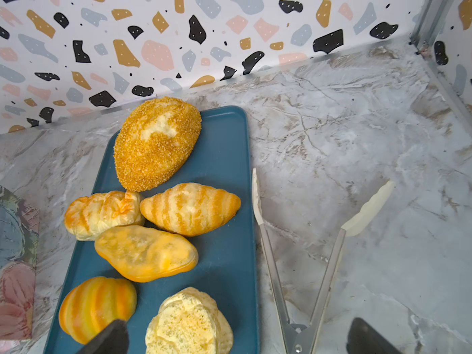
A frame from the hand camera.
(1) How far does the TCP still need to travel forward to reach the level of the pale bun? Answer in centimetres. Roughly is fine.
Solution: about 7 cm
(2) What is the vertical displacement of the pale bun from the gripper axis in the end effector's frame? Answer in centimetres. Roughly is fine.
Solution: 12 cm down
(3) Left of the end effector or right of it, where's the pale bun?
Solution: left
